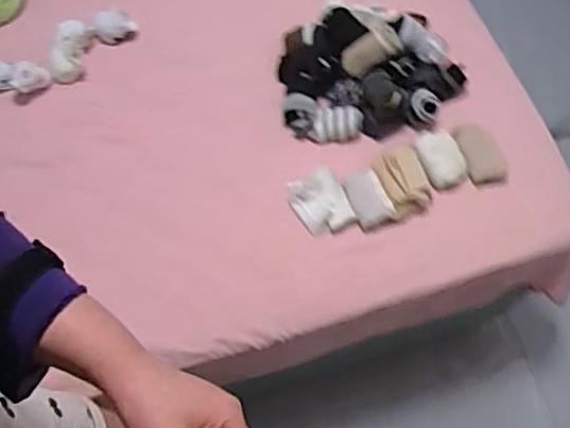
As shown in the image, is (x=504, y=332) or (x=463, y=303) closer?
(x=463, y=303)

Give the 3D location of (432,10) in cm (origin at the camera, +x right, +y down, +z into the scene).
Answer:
(30.9, -42.8, 129.6)

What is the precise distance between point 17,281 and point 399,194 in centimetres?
72.5

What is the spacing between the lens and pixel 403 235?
3.432 feet

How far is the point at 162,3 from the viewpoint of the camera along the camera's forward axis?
4.225 feet

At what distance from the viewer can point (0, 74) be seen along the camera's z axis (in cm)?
113.6

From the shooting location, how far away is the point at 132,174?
1.08 meters

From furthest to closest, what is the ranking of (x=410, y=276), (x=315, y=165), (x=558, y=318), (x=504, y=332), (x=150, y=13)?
(x=558, y=318) → (x=504, y=332) → (x=150, y=13) → (x=315, y=165) → (x=410, y=276)

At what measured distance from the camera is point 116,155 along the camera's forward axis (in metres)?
1.10

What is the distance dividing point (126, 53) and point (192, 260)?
0.47 meters

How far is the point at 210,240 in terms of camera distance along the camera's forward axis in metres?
1.02

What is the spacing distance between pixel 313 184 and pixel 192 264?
0.25m

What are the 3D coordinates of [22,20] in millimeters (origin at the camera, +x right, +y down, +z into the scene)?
(-532, -392, 1239)

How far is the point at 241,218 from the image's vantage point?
1.05 m

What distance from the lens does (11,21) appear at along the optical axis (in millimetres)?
1223

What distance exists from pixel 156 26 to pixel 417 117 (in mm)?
562

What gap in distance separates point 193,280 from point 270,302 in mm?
127

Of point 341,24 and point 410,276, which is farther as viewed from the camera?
point 341,24

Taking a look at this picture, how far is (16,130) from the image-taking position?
1111 mm

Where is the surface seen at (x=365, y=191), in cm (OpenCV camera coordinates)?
(13.7, -3.8, 105.1)

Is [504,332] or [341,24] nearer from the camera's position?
[341,24]

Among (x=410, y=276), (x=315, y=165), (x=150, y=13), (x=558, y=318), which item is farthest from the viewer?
(x=558, y=318)

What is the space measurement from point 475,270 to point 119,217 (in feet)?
1.96
